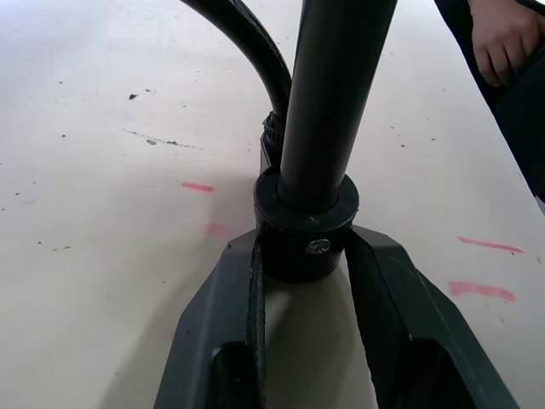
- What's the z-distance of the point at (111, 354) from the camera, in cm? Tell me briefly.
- From where the picture was taken, the point at (111, 354) is about 8.5 cm away.
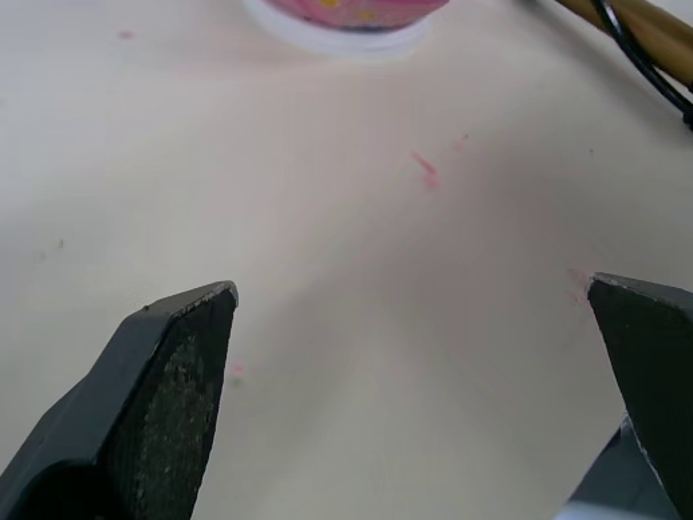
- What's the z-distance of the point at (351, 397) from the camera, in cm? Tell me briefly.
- From where the picture was taken, the point at (351, 397) is about 17.1 cm away.
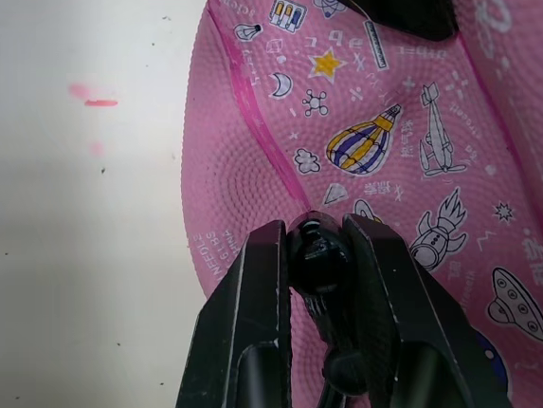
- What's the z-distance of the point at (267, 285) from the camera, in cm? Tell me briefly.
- From where the picture was taken, the point at (267, 285) is about 7.1 cm away.
